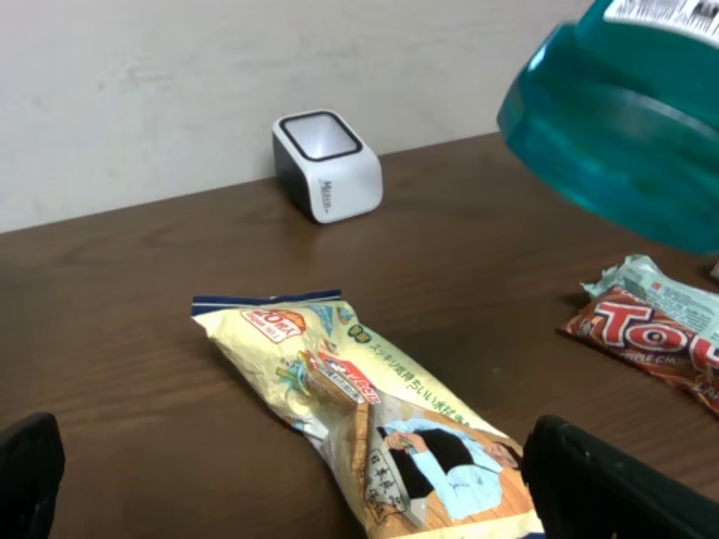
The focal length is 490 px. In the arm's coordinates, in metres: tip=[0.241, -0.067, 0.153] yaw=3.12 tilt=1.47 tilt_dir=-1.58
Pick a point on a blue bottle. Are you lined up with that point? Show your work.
Blue bottle: at (634, 111)
Going straight down, the gripper lands: below the picture
Error right in the picture: about 0.091 m
Error up in the picture: about 0.064 m
Picture right, in the arm's axes = (cos(yaw), sin(yaw)) = (cos(3.12), sin(3.12)) = (-1.000, 0.022)
Picture up, in the arm's axes = (-sin(yaw), cos(yaw)) = (-0.022, -1.000)
Move = error right * picture right + error up * picture up = 0.091 * (-1.000, 0.022) + 0.064 * (-0.022, -1.000) = (-0.092, -0.062) m
Goal = tip + move = (0.241, -0.067) + (-0.092, -0.062) = (0.149, -0.129) m
Length of the move = sqrt((-0.092)^2 + (-0.062)^2) = 0.111 m
Lined up (within 0.02 m)? 0.111 >= 0.02, so no
